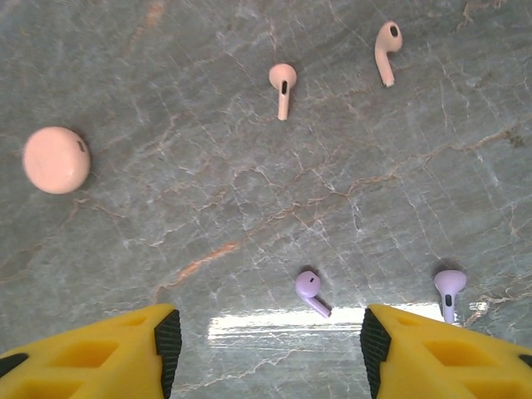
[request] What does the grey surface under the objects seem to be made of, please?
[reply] It seems to be made of veined stone, such as marble, or a material patterned to look like it.
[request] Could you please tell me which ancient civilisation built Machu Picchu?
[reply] Machu Picchu was built by the Inca civilisation in the fifteenth century.
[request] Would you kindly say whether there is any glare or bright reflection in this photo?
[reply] Yes, there is a bright white strip of reflected light on the surface near the bottom.
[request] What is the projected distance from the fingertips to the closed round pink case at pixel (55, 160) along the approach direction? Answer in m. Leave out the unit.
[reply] 0.150
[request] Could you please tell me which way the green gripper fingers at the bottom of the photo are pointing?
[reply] The gripper fingers are yellow and black, not green; they point inward and upward.
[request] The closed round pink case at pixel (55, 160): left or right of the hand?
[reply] left
